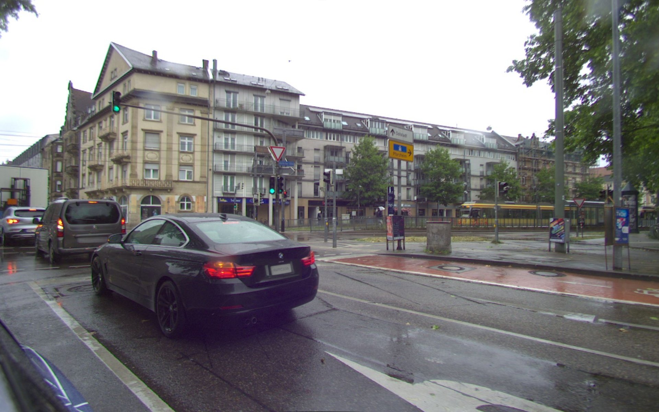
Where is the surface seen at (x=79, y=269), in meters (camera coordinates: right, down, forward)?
(-6.31, 1.61, 8.82)

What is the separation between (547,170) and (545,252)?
235 feet

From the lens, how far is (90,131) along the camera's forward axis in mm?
53268

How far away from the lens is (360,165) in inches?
1995

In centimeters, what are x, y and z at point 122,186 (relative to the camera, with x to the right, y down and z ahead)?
(-2560, -221, 4338)

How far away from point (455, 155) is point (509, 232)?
35.3 metres

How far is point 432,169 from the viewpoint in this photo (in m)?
57.8

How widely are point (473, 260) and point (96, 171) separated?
55.4 metres

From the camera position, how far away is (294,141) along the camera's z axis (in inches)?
1981

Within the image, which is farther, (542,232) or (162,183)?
(162,183)

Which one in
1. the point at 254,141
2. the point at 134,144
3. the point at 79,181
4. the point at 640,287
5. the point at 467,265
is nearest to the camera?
the point at 640,287

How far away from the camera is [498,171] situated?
217ft

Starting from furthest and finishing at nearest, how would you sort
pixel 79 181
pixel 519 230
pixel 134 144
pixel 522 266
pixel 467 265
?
pixel 79 181, pixel 134 144, pixel 519 230, pixel 467 265, pixel 522 266

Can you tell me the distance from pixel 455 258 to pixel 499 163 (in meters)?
71.1

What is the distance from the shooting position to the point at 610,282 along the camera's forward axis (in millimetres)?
7705

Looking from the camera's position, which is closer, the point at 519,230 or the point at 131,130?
the point at 519,230

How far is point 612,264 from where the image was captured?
31.7 feet

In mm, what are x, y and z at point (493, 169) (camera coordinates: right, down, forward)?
(33373, -6852, 67501)

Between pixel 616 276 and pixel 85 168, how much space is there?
213 feet

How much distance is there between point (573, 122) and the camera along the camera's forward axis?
23.6 meters

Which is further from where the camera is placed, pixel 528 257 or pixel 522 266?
pixel 528 257

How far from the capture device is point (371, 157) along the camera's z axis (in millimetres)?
51549

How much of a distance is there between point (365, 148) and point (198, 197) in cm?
2555
